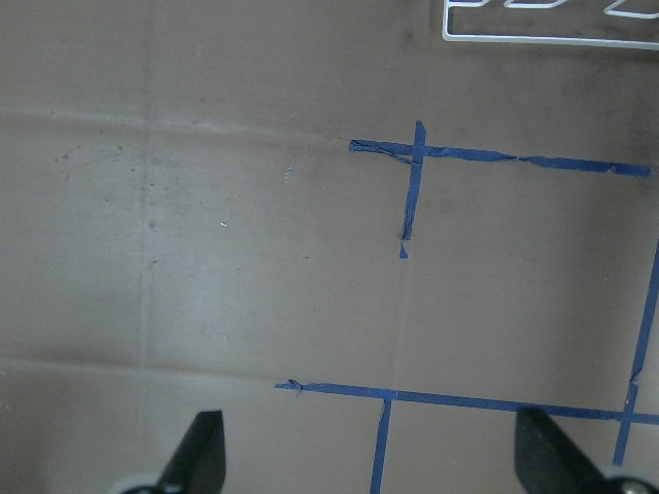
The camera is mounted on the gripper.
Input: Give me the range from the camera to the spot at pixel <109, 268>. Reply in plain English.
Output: I'd estimate 467 mm.
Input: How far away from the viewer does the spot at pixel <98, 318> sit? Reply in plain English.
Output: 475 mm.
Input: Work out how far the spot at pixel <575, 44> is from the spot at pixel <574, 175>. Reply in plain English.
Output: Roughly 115 mm.
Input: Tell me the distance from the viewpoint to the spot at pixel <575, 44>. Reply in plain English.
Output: 422 mm from the camera.
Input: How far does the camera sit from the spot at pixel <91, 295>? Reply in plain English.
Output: The camera is 472 mm from the spot at pixel <91, 295>.
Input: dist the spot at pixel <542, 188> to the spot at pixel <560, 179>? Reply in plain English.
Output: Looks like 19 mm.
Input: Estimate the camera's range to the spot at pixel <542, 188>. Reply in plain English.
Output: 444 mm, roughly.
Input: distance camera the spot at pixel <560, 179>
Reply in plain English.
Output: 443 mm.
